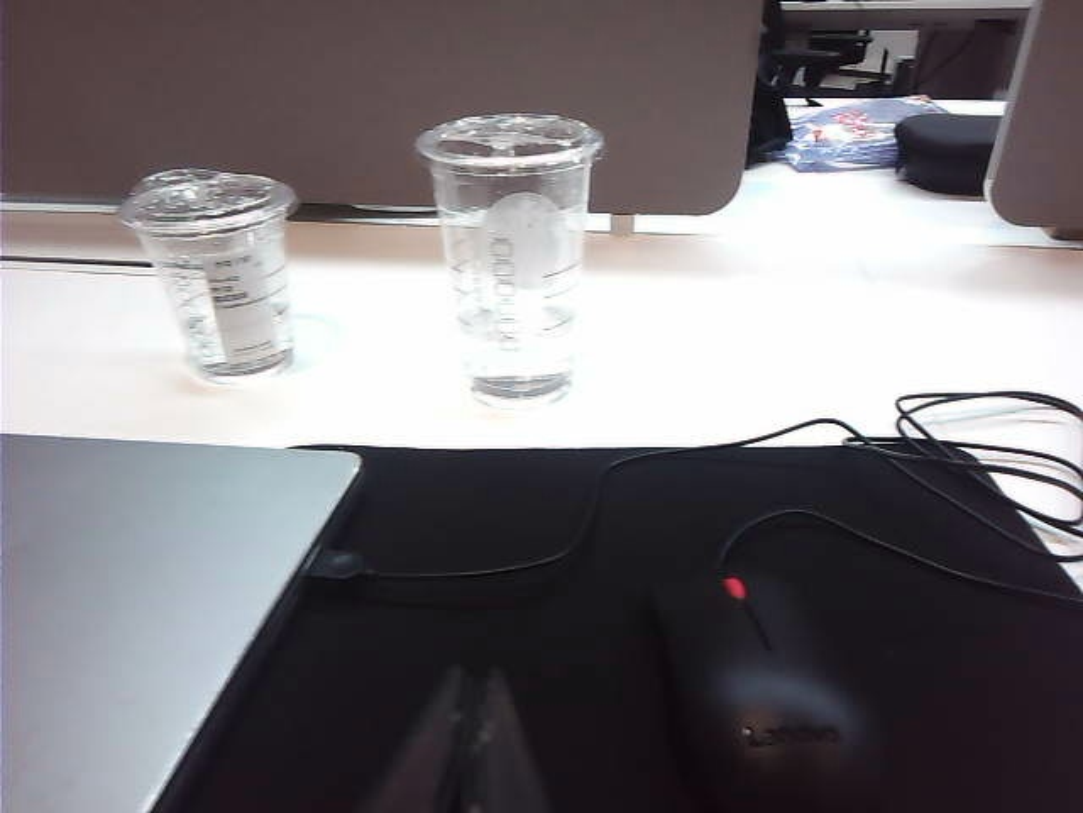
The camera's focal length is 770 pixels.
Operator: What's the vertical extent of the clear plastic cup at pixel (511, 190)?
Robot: As it sits, the clear plastic cup at pixel (511, 190) is 15.1 cm tall.
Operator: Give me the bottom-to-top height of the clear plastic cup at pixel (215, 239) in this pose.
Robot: The clear plastic cup at pixel (215, 239) rises 11.4 cm from the table.
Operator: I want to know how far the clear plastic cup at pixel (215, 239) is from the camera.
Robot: Looking through the camera, the clear plastic cup at pixel (215, 239) is about 42.4 cm away.
